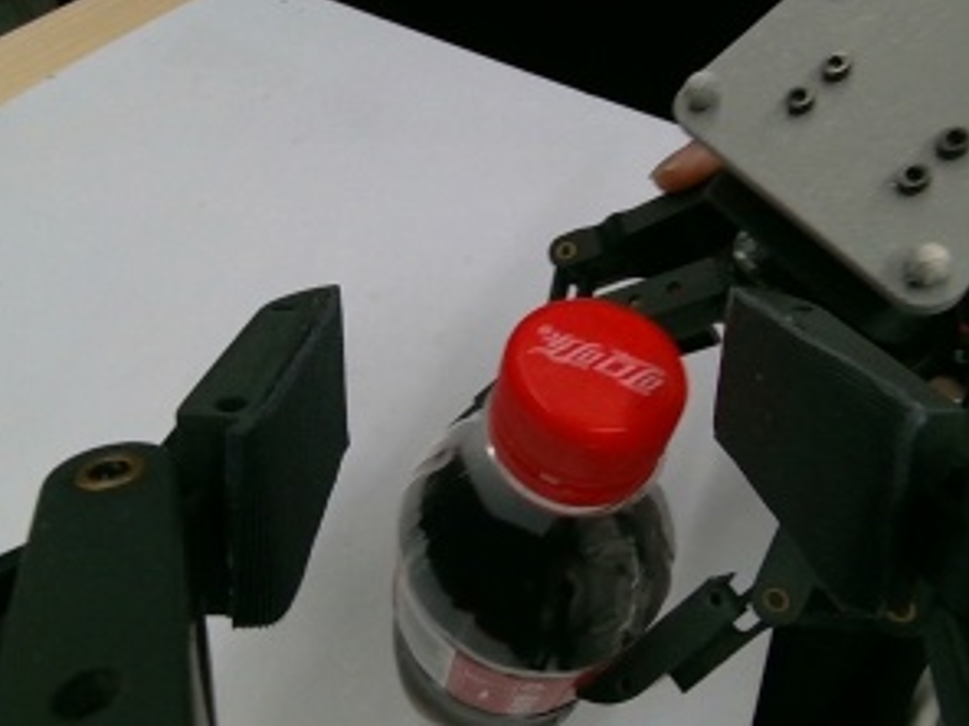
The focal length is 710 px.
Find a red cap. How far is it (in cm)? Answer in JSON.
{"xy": [587, 407], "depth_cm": 10.7}
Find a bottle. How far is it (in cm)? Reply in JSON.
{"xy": [531, 567], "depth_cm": 13.1}
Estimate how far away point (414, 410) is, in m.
0.325
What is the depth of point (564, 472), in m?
0.113
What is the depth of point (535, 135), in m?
0.459
